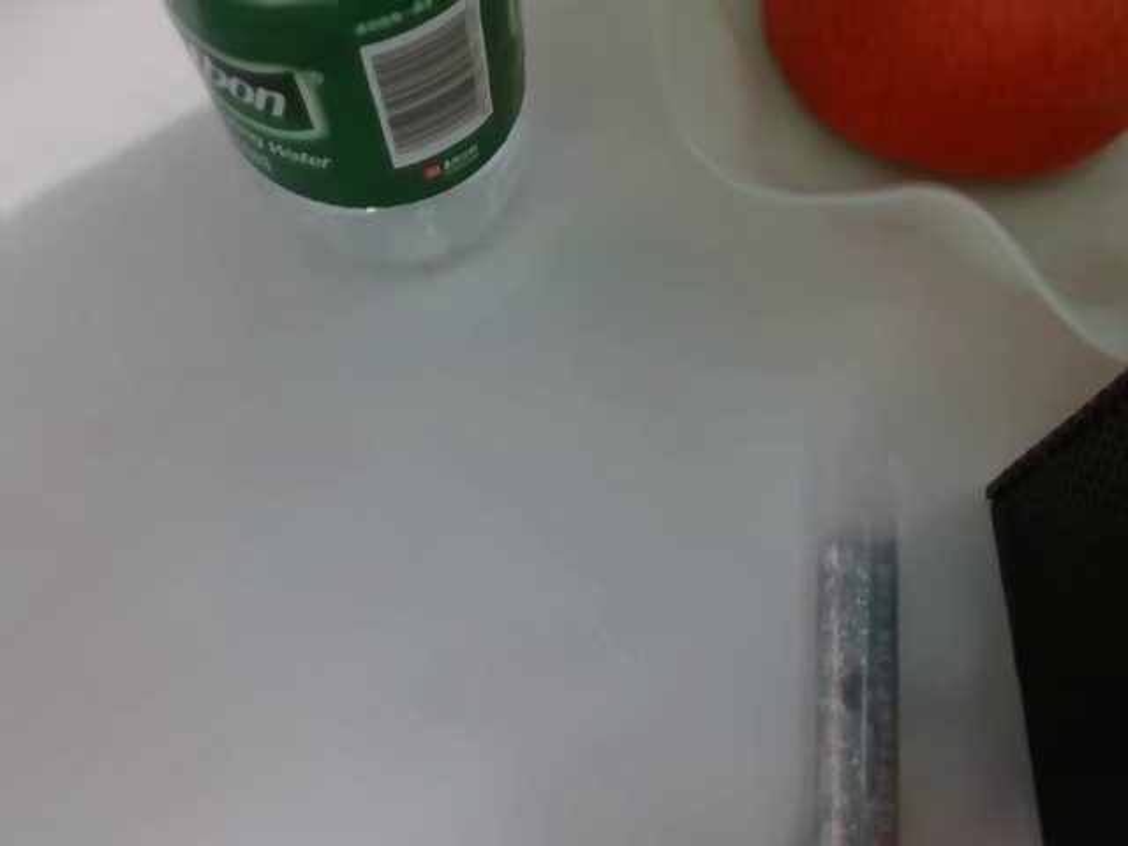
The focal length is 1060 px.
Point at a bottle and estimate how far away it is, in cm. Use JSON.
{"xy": [355, 90], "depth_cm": 16.6}
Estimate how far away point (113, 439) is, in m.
0.21
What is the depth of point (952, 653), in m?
0.20
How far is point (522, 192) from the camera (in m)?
0.23
